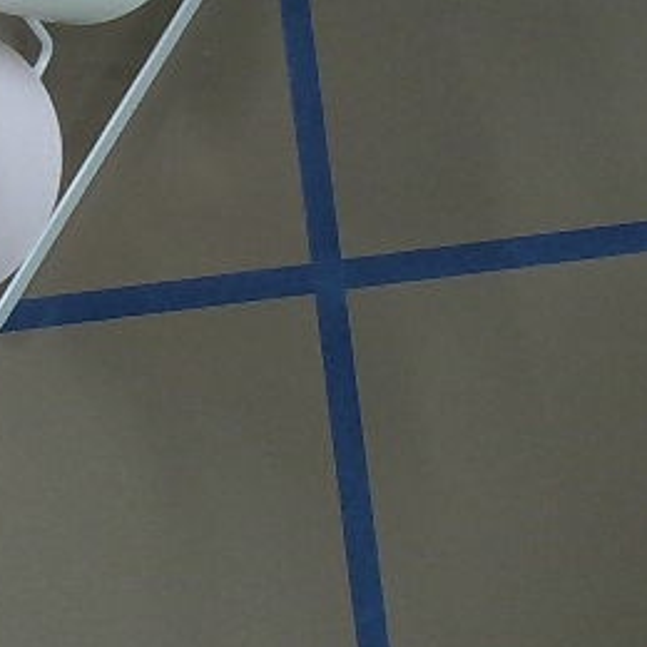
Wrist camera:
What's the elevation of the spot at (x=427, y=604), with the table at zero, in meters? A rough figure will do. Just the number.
0.00
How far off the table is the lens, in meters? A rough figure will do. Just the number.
0.38
